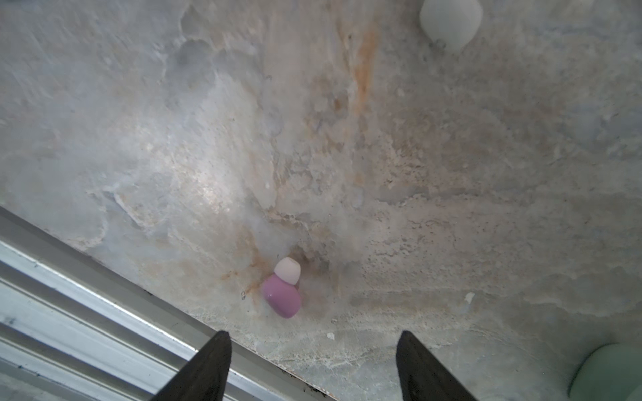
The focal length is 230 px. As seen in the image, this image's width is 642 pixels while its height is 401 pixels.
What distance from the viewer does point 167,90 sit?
0.286 feet

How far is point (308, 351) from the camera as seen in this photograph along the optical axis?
13.1 cm

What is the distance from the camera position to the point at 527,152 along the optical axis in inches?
4.23

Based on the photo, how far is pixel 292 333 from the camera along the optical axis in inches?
4.98

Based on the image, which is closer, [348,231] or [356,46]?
[356,46]

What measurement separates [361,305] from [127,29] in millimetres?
151

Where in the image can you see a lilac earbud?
[282,298]

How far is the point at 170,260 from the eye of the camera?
108 millimetres

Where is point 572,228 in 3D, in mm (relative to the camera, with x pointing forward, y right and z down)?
(122, 143, 5)

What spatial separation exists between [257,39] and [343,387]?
0.179m

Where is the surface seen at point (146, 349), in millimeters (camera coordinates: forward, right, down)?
(119, -86, 66)

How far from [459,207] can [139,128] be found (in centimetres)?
14.8

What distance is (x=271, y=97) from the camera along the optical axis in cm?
9.1

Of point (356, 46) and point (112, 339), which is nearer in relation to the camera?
point (356, 46)

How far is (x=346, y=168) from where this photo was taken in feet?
0.335

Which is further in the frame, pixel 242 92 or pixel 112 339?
pixel 112 339

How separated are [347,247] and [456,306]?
0.255ft

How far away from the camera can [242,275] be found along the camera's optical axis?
0.113 meters
